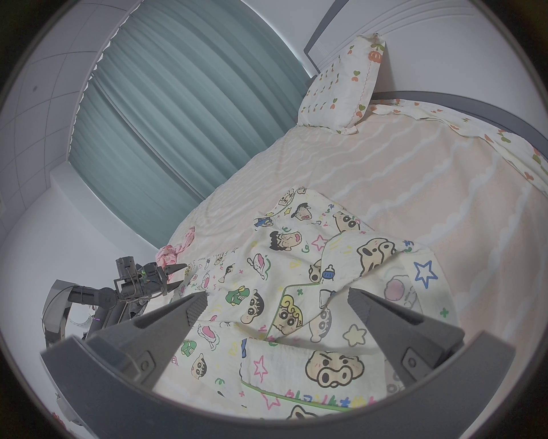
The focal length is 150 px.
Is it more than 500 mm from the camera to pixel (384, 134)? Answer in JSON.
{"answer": false}
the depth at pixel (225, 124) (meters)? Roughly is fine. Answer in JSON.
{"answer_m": 1.20}
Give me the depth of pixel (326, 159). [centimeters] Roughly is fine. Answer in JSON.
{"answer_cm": 36}
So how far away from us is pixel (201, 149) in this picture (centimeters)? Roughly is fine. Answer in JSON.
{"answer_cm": 133}
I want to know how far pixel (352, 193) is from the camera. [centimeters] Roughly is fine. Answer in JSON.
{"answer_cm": 24}
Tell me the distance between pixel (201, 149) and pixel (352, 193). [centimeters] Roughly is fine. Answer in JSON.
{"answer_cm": 155}
